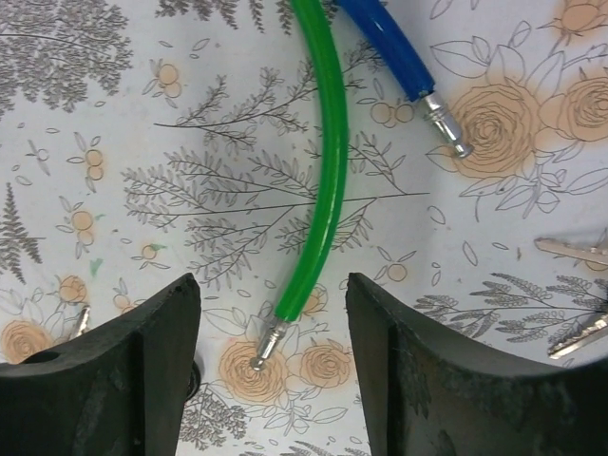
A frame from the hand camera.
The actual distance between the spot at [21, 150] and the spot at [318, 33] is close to 173 millimetres.
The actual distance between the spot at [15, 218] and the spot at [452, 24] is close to 250 millimetres.
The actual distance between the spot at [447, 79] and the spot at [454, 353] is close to 144 millimetres.
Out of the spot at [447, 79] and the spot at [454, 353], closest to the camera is the spot at [454, 353].
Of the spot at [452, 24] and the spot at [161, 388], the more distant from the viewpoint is the spot at [452, 24].
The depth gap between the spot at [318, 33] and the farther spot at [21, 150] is 36 millimetres.
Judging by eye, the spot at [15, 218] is 227 millimetres from the camera.
